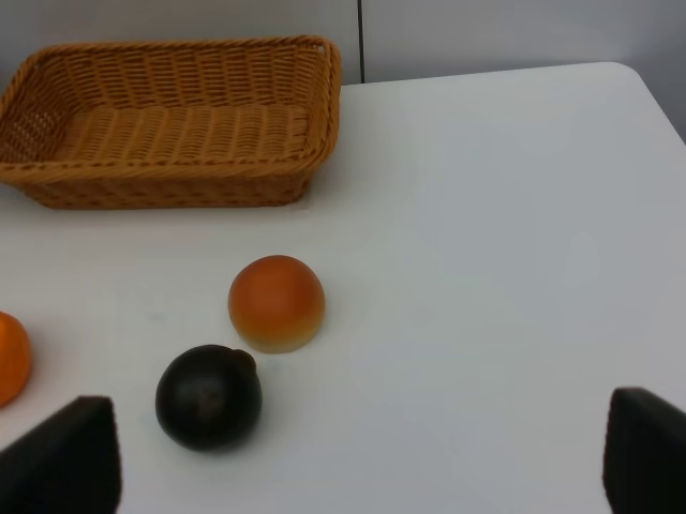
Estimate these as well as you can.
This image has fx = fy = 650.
**Question:** A list of the two items meant to run from left to right was accidentally written right to left. Which item heads that mistaken list, the dark fruit near column 208, row 402 or the orange near column 15, row 345?
**Answer:** The dark fruit.

**Question:** Interpolating halfway from the orange near column 15, row 345 toward the dark fruit near column 208, row 402, is the new point to the right or left of where you started?
**Answer:** Right.

